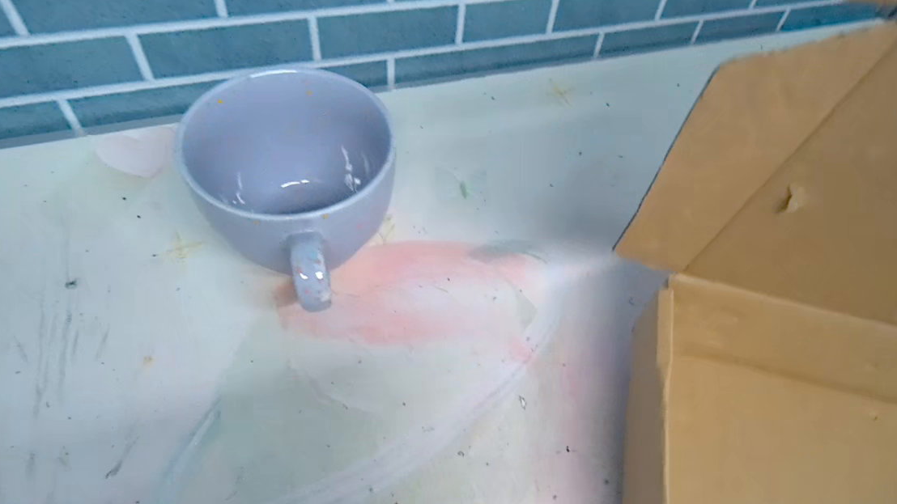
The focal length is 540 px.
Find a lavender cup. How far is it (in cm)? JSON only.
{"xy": [286, 167], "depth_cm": 37.1}
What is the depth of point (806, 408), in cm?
33.4
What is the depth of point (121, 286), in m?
0.333
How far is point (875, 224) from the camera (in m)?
0.229
